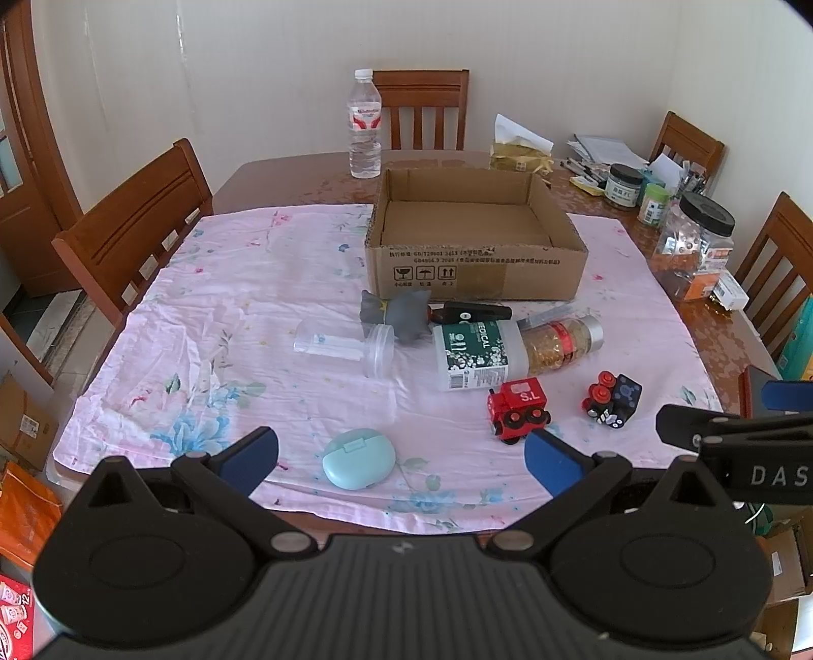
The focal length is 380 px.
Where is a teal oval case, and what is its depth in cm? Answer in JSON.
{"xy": [360, 457], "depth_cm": 29.0}
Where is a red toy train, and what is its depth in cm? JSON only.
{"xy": [518, 411], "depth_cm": 30.9}
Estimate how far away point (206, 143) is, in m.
1.32
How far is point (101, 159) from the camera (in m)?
1.26
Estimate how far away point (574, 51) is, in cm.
103.4
